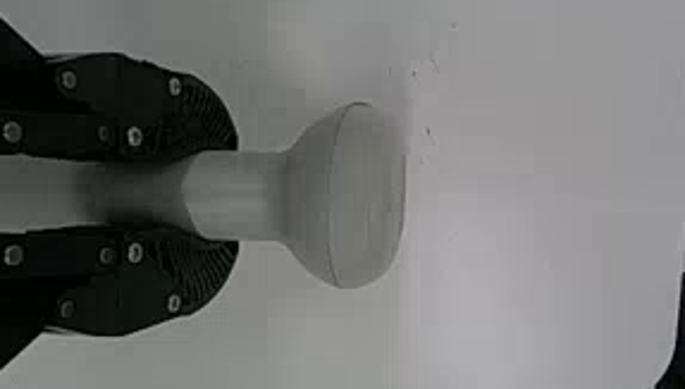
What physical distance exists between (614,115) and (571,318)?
0.435ft

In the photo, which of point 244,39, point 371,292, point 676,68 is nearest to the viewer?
point 244,39

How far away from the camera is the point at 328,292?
0.261m

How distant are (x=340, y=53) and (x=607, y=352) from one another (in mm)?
264

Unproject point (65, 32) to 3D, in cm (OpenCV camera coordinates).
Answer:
(-10.6, -6.3, 21.2)

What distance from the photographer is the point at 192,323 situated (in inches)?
9.47

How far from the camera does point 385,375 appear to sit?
0.277m

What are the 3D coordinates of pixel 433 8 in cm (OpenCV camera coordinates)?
(4.7, -9.6, 26.2)

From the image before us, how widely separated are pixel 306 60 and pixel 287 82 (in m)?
0.014

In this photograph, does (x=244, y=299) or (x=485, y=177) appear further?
(x=485, y=177)

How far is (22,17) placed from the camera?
20.7 cm

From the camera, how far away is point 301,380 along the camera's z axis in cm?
26.1

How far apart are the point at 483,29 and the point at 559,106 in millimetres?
68

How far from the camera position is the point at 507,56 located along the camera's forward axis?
0.280m

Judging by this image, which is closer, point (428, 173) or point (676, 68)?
point (428, 173)

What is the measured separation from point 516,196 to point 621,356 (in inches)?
5.93

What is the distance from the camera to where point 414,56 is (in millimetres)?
261

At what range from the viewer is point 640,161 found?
32.4 centimetres

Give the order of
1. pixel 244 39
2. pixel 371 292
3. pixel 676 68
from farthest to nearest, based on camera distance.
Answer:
pixel 676 68, pixel 371 292, pixel 244 39

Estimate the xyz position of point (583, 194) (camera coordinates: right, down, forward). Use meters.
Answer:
(0.151, 0.000, 0.310)

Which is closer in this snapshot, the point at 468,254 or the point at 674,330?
the point at 468,254

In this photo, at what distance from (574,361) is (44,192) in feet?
1.010

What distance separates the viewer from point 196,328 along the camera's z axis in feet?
0.792
